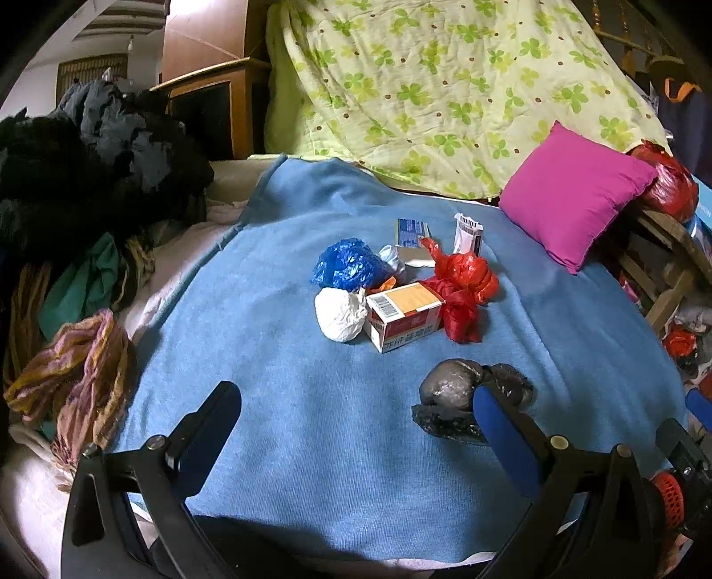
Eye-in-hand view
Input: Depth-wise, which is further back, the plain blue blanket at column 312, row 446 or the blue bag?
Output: The blue bag.
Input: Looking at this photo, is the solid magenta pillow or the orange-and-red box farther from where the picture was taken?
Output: The solid magenta pillow.
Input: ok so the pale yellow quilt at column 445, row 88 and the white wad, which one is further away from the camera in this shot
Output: The pale yellow quilt.
